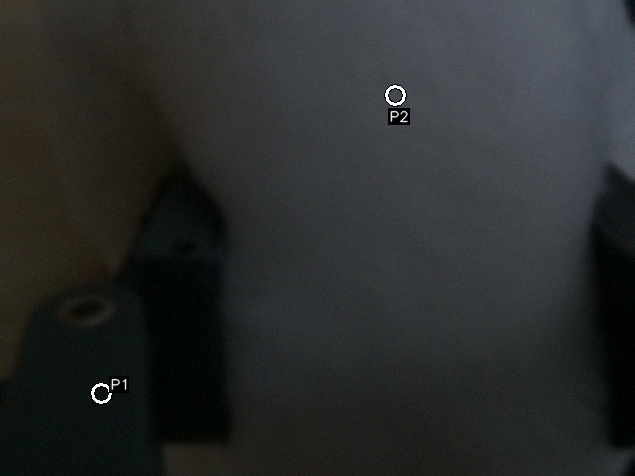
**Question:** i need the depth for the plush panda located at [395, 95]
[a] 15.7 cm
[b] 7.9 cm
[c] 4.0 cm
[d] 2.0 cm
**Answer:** b

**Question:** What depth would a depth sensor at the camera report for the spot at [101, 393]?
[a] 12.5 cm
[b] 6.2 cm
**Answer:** b

